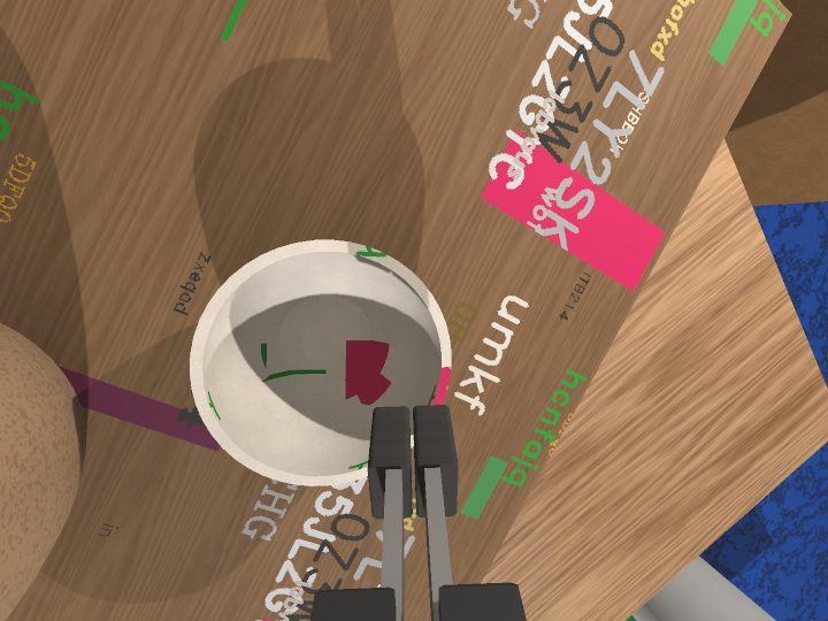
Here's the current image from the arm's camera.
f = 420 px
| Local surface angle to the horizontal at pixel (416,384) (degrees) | 72 |
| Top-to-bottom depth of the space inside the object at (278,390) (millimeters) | 40 |
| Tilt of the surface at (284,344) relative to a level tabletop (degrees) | 2 |
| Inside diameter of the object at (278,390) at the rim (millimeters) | 81 |
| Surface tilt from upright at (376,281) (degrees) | 31 |
